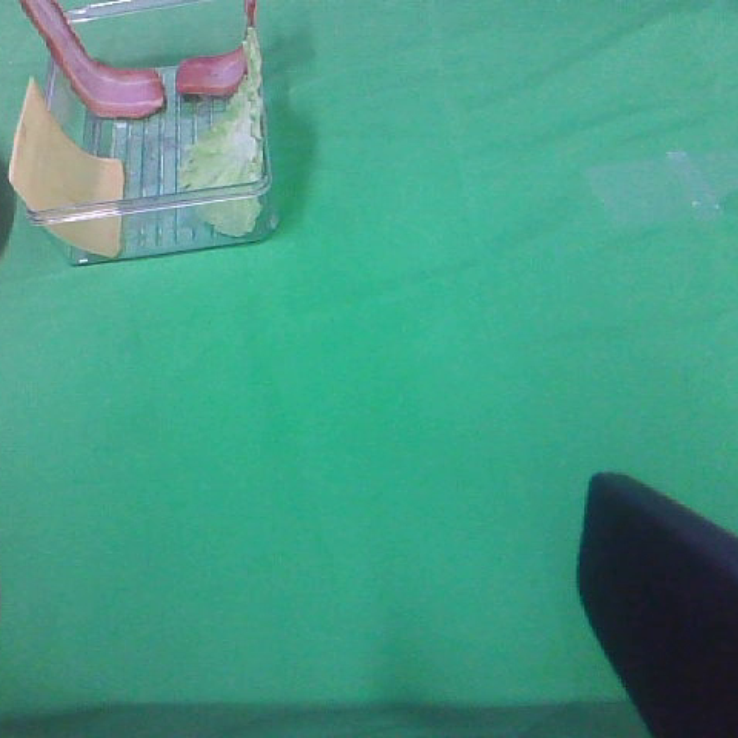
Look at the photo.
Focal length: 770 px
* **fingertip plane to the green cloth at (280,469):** 21 cm.
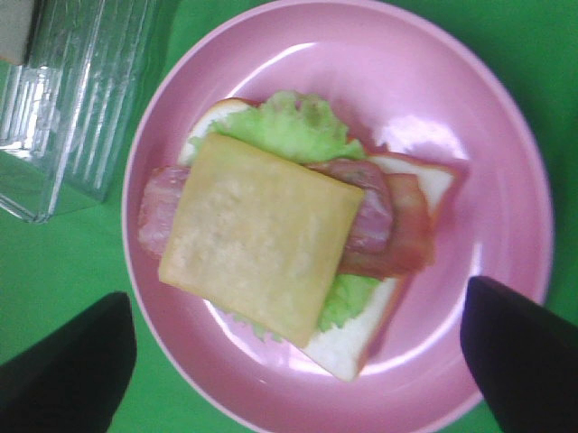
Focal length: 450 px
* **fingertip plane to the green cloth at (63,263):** 19 cm.
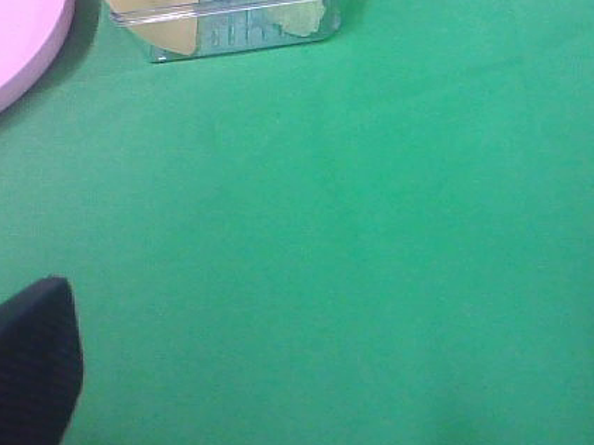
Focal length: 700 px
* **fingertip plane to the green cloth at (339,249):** 21 cm.
